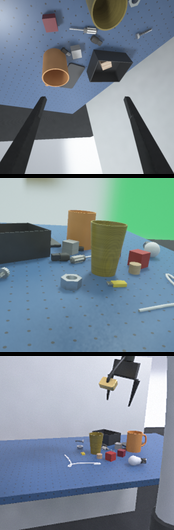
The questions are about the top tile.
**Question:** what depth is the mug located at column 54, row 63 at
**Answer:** 29.7 centimetres.

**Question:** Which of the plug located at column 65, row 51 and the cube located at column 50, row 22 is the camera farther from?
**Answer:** The plug.

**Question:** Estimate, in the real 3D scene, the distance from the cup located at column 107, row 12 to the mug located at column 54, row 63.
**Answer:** 19.0 centimetres.

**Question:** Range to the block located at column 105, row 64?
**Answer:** 39.8 centimetres.

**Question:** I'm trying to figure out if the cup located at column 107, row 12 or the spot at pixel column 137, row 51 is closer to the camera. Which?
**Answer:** The cup located at column 107, row 12.

